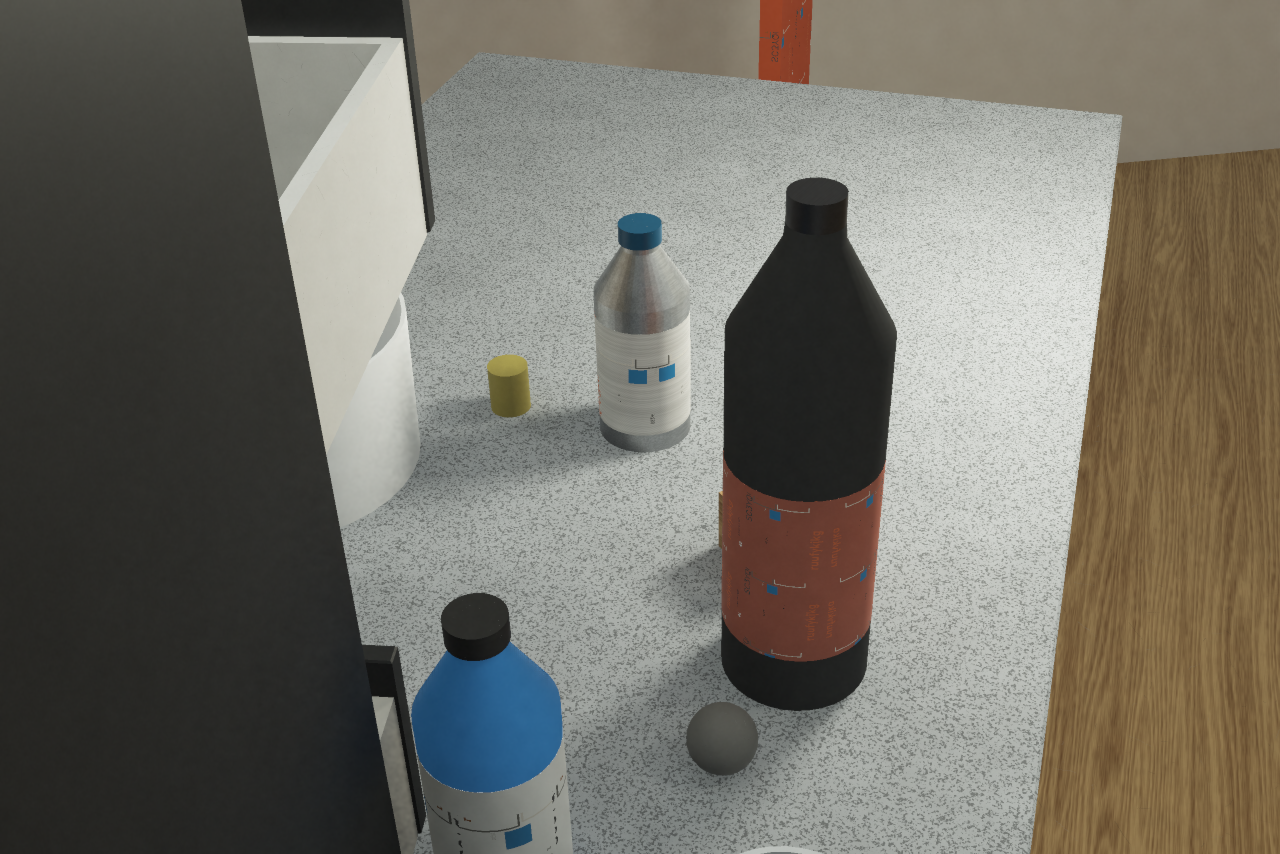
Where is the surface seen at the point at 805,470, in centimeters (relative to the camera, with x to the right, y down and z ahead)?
(8.5, 2.2, 74.1)

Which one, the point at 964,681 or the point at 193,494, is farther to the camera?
the point at 964,681

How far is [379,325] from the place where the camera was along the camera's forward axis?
2.160ft

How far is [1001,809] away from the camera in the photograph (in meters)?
0.781

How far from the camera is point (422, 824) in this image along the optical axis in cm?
76.9

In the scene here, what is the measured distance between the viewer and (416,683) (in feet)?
2.849

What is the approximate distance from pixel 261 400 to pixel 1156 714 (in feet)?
5.748

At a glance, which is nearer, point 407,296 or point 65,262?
point 65,262

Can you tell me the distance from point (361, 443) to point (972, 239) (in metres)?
0.615

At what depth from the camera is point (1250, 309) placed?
2818mm

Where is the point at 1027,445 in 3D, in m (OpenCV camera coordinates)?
(0.280, 0.013, 1.047)

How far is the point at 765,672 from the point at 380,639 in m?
0.243

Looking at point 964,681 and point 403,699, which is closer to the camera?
point 403,699

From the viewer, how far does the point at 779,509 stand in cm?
75.9

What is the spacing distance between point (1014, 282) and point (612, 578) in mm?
501

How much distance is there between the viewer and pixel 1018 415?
107.8 centimetres

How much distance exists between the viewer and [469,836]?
2.213 ft
